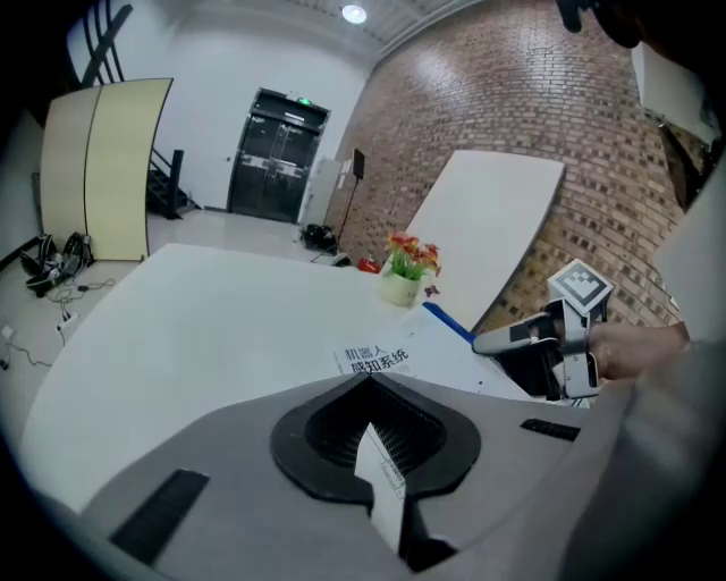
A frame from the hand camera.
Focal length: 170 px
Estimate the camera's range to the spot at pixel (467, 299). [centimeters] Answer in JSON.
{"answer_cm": 86.6}

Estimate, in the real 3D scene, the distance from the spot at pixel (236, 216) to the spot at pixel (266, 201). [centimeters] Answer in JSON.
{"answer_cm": 86.8}

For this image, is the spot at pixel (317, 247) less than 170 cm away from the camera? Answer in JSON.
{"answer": false}

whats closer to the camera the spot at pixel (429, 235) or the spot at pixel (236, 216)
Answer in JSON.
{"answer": "spot at pixel (429, 235)"}

